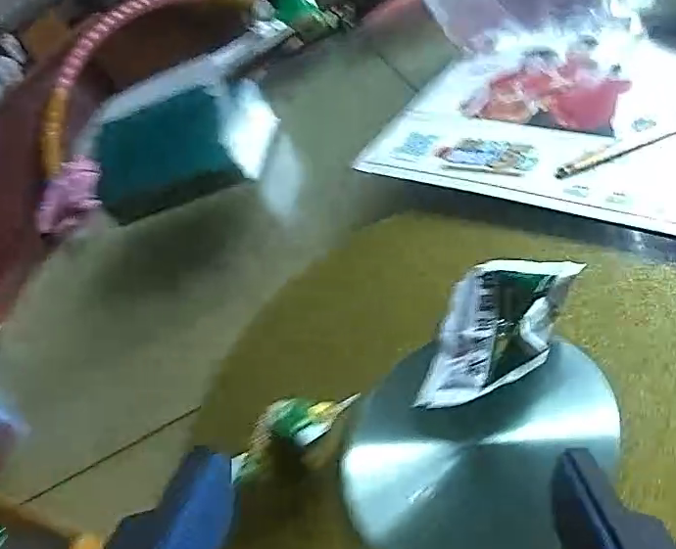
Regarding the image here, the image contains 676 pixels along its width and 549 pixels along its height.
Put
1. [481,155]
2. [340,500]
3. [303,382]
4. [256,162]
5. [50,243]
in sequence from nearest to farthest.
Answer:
1. [340,500]
2. [303,382]
3. [481,155]
4. [256,162]
5. [50,243]

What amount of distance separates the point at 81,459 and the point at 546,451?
0.295 meters

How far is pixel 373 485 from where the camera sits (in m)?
0.250

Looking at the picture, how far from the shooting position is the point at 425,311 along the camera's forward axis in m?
0.303

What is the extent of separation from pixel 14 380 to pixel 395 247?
1.159ft

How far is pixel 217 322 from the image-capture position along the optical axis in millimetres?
381

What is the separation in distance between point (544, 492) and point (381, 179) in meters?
0.238

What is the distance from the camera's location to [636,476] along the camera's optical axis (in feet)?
0.659

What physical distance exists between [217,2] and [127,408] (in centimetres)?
133.8

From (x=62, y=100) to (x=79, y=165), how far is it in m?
0.714

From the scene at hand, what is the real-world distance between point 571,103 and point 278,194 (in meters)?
0.216

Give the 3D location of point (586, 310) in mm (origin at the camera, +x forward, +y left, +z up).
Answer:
(258, -112, -16)

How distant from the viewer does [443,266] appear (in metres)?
0.317

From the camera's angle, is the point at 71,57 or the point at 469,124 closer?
the point at 469,124

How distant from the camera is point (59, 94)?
123.2 centimetres

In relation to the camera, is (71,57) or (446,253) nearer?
(446,253)

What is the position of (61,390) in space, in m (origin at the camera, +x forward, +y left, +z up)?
(0.422, 0.213, -0.086)

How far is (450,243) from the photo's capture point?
12.81 inches

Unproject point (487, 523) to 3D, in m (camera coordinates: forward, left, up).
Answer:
(0.215, -0.057, -0.097)

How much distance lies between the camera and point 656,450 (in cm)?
20.3

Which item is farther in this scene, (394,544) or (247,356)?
(247,356)

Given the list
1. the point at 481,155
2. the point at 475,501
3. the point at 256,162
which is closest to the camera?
the point at 475,501

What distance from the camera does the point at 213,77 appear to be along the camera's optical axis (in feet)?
1.380
